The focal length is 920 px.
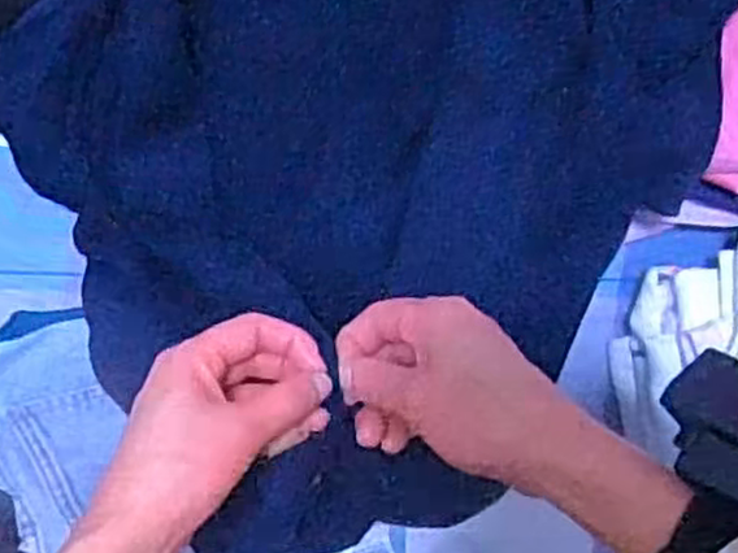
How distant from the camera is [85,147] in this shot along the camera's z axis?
0.53 m

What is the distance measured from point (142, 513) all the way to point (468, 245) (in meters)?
0.25

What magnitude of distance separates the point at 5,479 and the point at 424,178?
0.30m

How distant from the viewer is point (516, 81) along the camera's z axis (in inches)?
19.73

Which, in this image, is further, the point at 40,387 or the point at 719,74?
the point at 40,387

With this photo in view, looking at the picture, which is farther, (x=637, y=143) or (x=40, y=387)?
(x=40, y=387)

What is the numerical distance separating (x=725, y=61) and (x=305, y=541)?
1.122ft

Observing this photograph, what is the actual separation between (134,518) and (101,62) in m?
0.29

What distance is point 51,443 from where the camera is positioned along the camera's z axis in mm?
548

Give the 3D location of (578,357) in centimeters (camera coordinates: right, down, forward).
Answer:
(12.9, 4.9, 57.1)

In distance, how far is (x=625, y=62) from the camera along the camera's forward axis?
1.586 feet

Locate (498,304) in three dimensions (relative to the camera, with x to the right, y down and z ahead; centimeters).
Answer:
(7.3, 1.5, 52.4)

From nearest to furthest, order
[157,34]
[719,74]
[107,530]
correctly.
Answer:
[107,530] → [719,74] → [157,34]

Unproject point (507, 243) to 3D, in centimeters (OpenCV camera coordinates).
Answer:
(7.7, -1.9, 51.8)

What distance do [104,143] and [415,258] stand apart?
195 mm

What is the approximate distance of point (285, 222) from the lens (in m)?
0.54

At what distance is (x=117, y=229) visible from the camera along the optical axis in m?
0.54

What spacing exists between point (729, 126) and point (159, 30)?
1.042ft

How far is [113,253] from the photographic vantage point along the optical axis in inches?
21.26

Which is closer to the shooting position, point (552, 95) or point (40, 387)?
point (552, 95)

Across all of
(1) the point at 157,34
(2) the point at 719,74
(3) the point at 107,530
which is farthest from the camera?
(1) the point at 157,34

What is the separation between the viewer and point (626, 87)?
1.592 ft

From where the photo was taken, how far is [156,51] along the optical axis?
1.725ft
